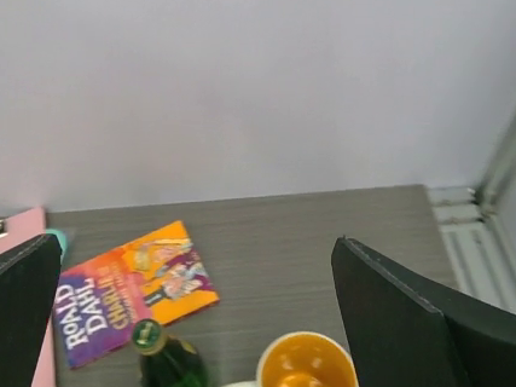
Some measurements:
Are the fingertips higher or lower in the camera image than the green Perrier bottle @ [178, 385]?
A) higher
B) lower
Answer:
A
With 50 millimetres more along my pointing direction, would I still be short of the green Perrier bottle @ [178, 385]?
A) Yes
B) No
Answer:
A
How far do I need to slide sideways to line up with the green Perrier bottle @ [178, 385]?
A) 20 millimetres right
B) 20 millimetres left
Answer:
B
